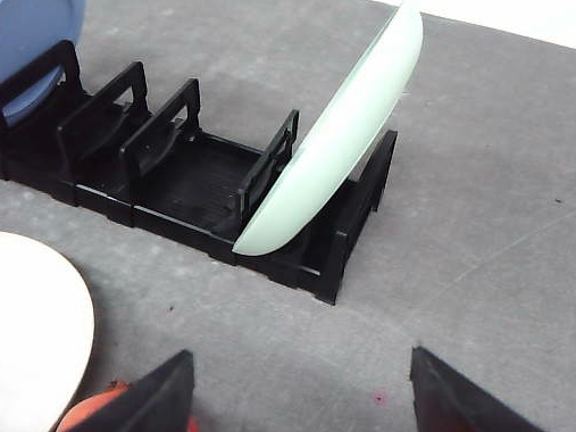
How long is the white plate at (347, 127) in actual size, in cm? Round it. roughly 16 cm
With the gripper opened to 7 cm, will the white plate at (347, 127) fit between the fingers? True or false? true
